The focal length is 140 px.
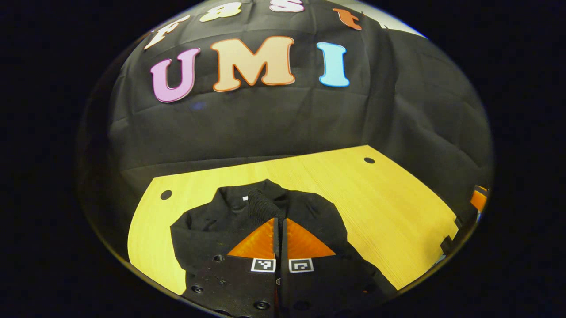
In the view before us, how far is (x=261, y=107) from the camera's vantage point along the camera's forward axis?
1.697ft

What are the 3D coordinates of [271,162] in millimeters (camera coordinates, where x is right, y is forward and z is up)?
(-45, 548, -7)

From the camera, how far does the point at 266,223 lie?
12.5 cm

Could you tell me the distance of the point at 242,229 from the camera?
24.9 cm

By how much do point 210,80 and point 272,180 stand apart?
0.500 meters

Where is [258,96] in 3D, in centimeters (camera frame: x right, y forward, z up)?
(-9.5, 49.1, 28.5)

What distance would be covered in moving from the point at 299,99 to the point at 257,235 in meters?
0.560

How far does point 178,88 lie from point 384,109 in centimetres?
97.5

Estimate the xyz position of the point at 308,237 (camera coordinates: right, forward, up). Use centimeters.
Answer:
(2.2, 10.2, -7.4)

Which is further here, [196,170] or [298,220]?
[196,170]

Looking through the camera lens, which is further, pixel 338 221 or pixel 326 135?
pixel 326 135

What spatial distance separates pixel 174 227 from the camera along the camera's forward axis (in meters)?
0.223

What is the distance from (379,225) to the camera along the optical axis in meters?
0.252

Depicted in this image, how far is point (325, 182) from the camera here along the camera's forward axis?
0.424 meters

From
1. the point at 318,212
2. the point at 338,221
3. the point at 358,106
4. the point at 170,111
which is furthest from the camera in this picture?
the point at 358,106

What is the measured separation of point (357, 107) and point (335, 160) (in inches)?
13.05

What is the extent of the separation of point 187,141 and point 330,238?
2.175ft

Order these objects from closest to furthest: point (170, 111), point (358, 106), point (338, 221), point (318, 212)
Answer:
point (338, 221) < point (318, 212) < point (170, 111) < point (358, 106)

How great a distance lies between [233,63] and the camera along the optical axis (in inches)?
15.27

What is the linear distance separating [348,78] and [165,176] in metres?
0.944

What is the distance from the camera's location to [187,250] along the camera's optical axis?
0.175 metres

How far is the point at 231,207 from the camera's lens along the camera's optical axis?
1.026ft

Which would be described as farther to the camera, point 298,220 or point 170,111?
point 170,111
